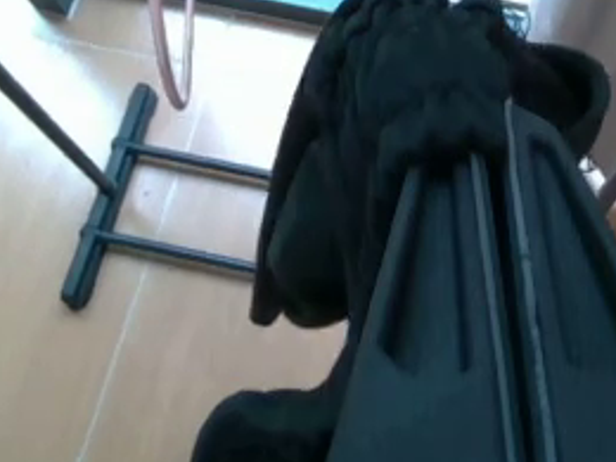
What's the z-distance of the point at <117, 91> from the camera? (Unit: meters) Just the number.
1.293
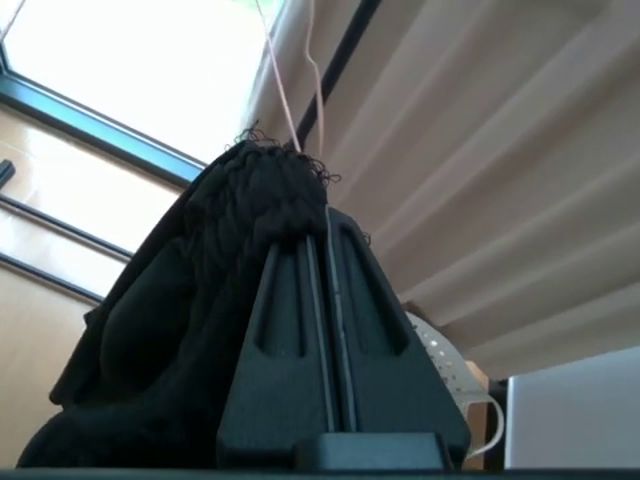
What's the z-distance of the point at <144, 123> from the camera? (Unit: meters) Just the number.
1.272
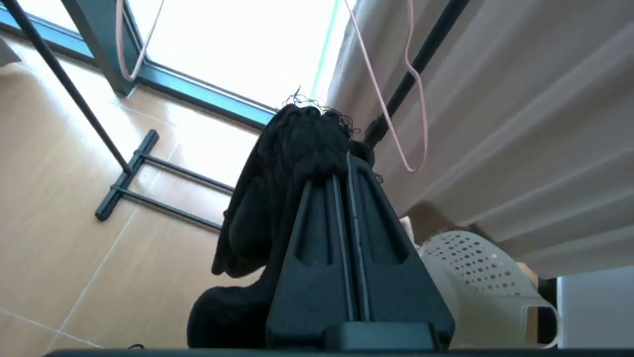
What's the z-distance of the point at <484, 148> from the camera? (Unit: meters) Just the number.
0.737
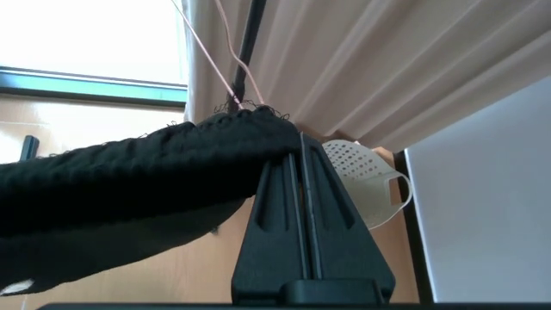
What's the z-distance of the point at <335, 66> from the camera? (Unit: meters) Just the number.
0.743
